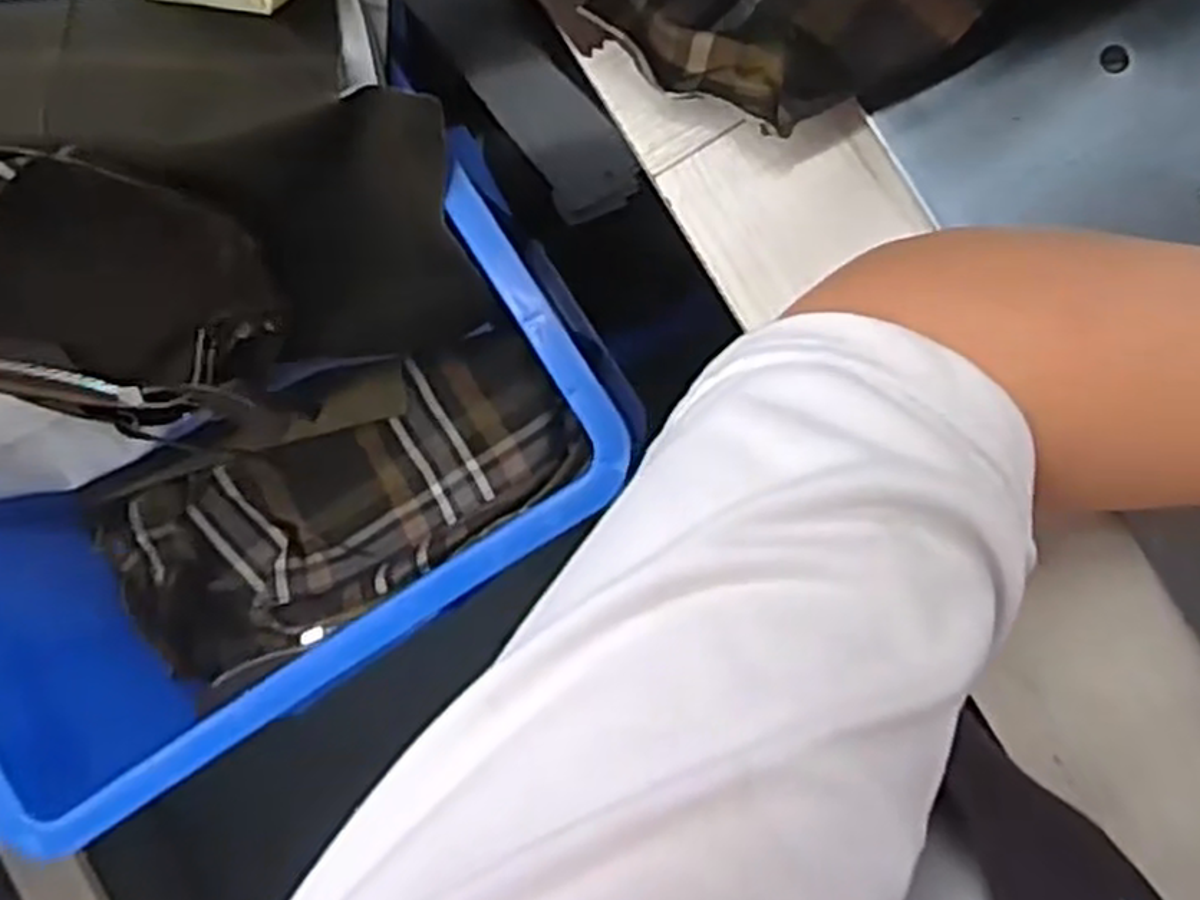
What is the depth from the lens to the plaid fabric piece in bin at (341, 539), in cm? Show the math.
Opposite edges: (135, 625), (546, 374)
Real span across the line of sight ≈ 29.7 cm
Span in pixels = √((546 - 135)² + (625 - 374)²) = 482 px
Focal length ≈ 1030 px
Distance = focal length × real span / span in pixels = 1030 × 29.7 / 482 = 63.5 cm
